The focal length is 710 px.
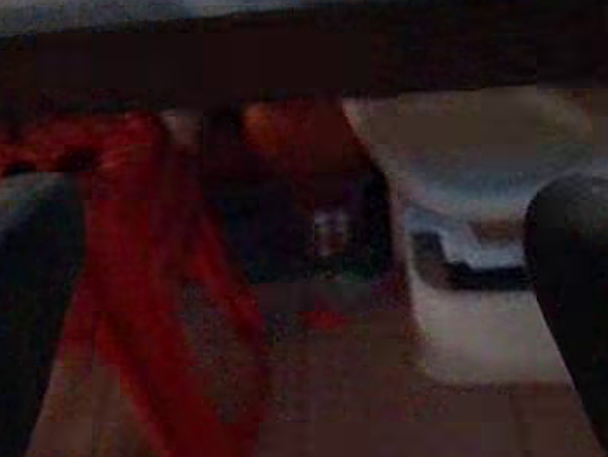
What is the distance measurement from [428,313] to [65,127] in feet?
1.654

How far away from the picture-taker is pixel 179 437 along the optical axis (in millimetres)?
748

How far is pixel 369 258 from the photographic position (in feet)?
3.323

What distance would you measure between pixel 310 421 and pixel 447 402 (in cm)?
18.2

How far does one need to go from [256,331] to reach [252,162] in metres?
0.239

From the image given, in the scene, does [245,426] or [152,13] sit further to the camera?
[245,426]

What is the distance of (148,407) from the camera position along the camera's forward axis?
2.306 ft

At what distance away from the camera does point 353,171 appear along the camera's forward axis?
3.051ft

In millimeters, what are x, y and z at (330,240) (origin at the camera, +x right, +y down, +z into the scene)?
(38, 18, 1014)

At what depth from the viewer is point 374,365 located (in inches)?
39.35

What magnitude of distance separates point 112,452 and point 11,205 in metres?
0.895

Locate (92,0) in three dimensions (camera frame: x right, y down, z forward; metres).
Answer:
(-0.103, -0.111, 0.331)

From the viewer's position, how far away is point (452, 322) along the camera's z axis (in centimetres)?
92.3

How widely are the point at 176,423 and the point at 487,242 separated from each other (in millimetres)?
404

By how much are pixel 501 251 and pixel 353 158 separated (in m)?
0.218

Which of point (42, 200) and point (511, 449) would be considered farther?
point (511, 449)

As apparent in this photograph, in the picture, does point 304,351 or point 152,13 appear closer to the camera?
point 152,13

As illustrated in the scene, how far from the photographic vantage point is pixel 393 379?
983mm

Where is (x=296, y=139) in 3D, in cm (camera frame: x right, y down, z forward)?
(-1.0, -11.4, 90.9)

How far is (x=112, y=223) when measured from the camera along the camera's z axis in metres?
0.565

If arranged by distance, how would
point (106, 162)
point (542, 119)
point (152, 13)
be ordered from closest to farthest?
point (152, 13) < point (106, 162) < point (542, 119)

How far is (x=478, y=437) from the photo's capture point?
0.921 metres

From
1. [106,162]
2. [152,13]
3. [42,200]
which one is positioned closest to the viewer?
[42,200]
